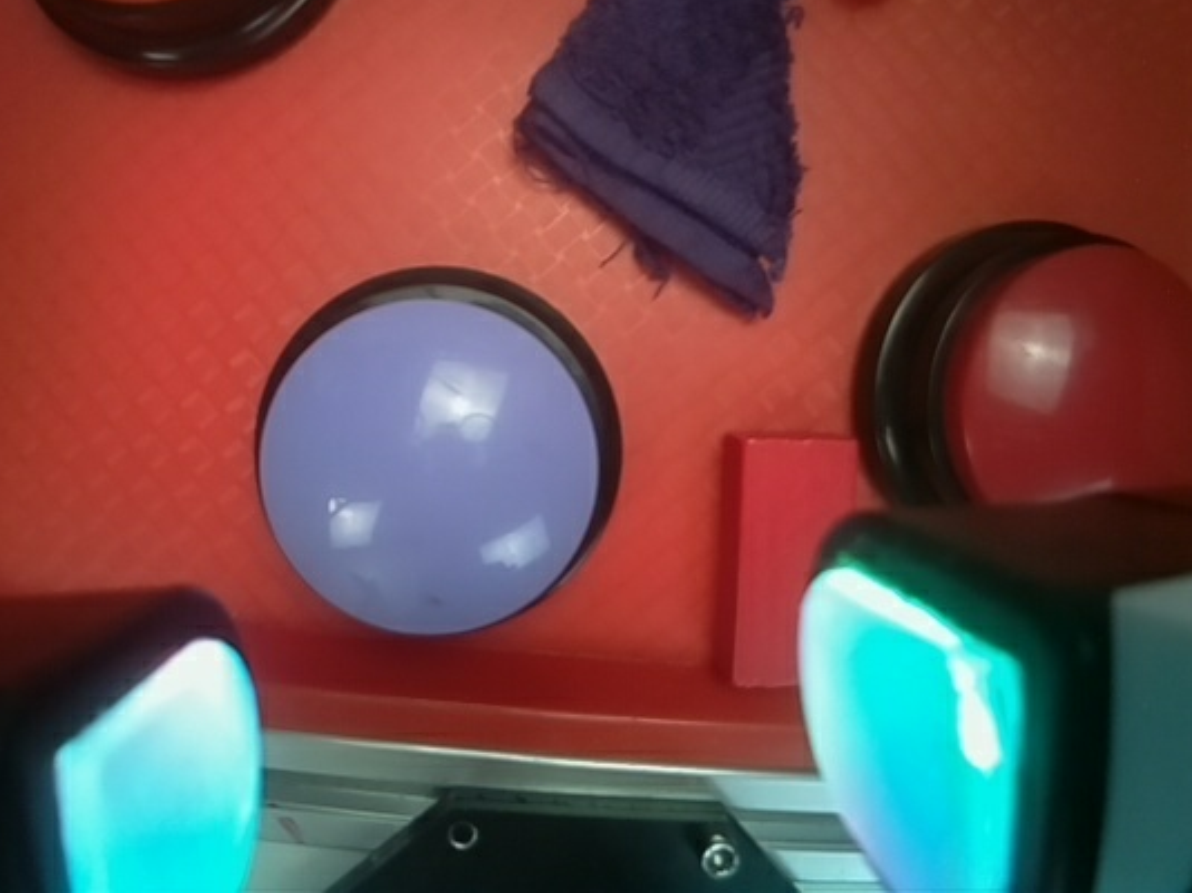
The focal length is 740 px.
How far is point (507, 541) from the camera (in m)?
0.150
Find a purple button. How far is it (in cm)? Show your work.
Position in the image: (438, 454)
Endpoints: (437, 269), (437, 635)
Apparent size = 635 − 269 = 366 px
Actual size ≈ 7.8 cm
Distance from the camera = focal length × actual size / apparent size = 740 × 7.8 / 366 = 15.8 cm
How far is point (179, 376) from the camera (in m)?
0.180
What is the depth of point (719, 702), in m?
0.177
